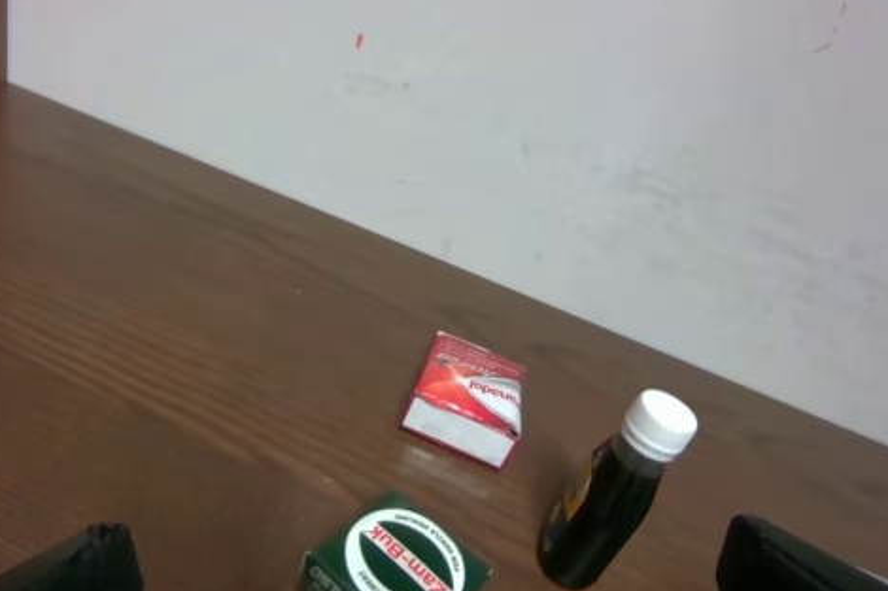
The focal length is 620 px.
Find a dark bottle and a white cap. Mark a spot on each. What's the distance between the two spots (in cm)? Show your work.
Dark bottle: at (601, 510), depth ≈ 29.7 cm
White cap: at (660, 418), depth ≈ 27.7 cm
Difference in the image plane ≈ 5.2 cm
Depth difference = 29.7 − 27.7 = 2.0 cm
Total distance = √(difference in the image plane² + depth difference²) = √(5.2² + 2.0²) = 5.6 cm
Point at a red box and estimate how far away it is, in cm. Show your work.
Location: (461, 410)
Edges: (420, 379), (520, 420)
Size in the image = √((520 − 420)² + (420 − 379)²) = 108 px
Actual size ≈ 6.5 cm
Depth = focal length × actual size ÷ size in the image = 620 × 6.5 ÷ 108 = 37.3 cm
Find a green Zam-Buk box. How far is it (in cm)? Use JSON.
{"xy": [392, 576], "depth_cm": 25.8}
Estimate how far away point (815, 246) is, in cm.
52.7
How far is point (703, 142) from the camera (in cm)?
50.8
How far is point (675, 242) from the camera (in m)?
0.552
